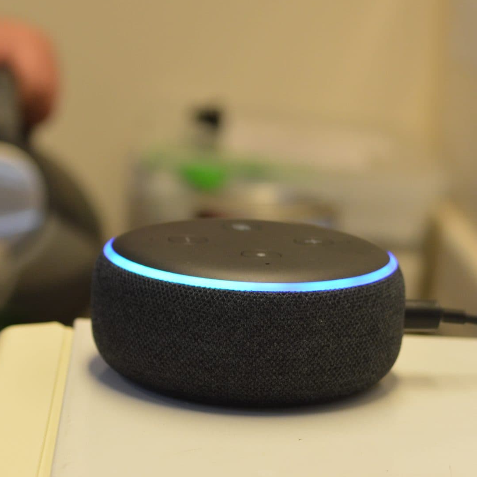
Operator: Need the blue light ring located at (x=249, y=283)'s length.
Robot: 9.2 cm
